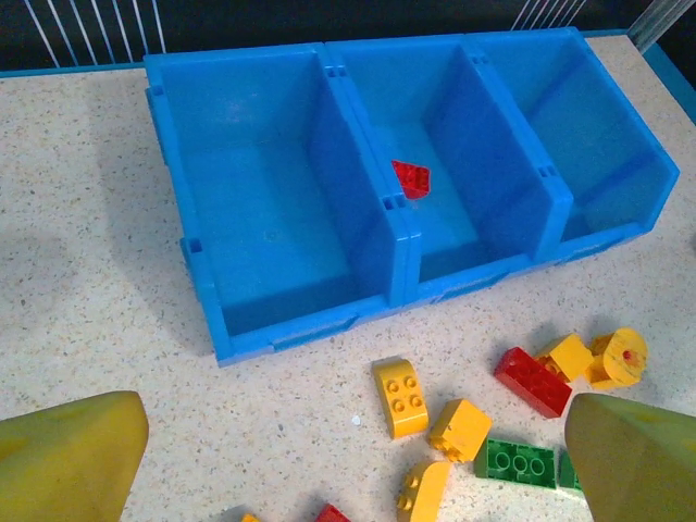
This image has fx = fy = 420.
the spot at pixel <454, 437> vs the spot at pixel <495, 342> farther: The spot at pixel <495, 342>.
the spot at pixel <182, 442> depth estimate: 32.6 centimetres.
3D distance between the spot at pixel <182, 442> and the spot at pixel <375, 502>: 16.0 centimetres.
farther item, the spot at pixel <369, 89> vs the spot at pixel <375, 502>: The spot at pixel <369, 89>.
